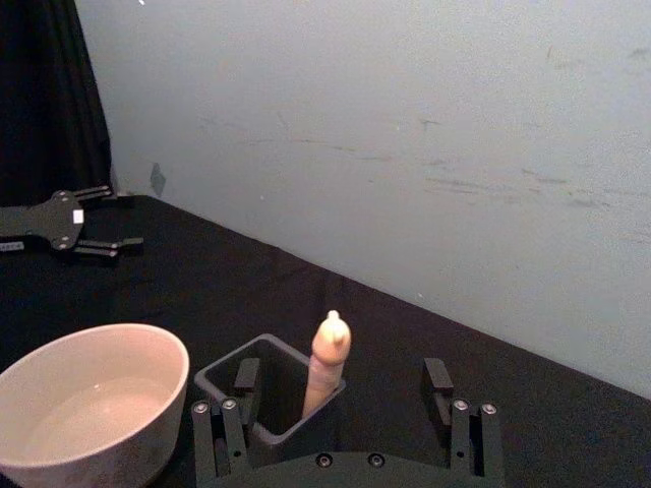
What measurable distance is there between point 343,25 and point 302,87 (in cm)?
9.4

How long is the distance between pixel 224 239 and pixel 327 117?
0.283 meters

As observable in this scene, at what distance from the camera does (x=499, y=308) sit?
435 mm

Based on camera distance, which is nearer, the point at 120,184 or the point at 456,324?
the point at 456,324

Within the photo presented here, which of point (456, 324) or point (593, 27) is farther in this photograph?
point (456, 324)

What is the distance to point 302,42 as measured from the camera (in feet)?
1.630

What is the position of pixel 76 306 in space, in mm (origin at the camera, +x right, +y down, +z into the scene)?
(-303, 77, 489)

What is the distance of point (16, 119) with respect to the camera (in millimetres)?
841

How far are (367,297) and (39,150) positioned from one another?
2.739 feet

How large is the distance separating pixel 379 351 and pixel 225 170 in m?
0.422

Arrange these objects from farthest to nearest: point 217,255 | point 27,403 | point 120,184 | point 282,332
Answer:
point 120,184, point 217,255, point 282,332, point 27,403

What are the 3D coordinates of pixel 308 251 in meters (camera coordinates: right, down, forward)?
(-0.022, 0.011, 0.610)

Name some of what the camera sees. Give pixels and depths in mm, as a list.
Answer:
- holder (277, 377): 238 mm
- spoon (329, 360): 182 mm

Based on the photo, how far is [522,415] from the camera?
0.341m

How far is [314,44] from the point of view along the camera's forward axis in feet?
1.593

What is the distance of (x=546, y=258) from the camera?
1.271ft

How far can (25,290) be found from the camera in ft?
1.712

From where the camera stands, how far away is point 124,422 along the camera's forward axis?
311mm
